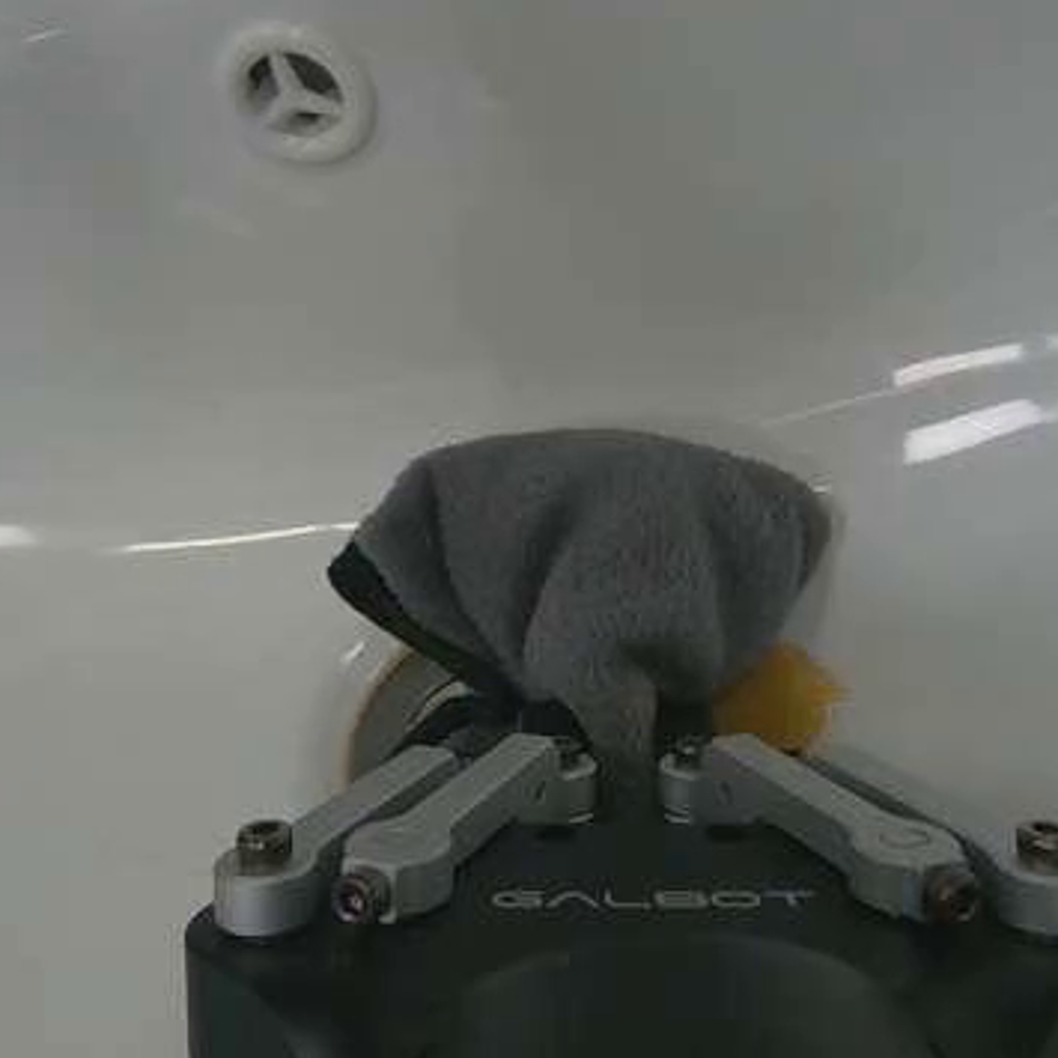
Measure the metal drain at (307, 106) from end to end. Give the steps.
Real size ≈ 2.7 cm
Edges: (272, 23), (329, 158)
Size in pixels = √((329 - 272)² + (158 - 23)²) = 147 px
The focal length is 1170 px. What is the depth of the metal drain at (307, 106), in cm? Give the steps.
Distance = focal length × real size / size in pixels = 1170 × 2.7 / 147 = 21.5 cm
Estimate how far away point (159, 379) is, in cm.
27.2
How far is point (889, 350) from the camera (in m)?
0.220
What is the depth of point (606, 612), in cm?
17.8
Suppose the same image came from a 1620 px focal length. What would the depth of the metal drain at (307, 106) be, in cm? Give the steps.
Distance = focal length × real size / size in pixels = 1620 × 2.7 / 147 = 29.8 cm
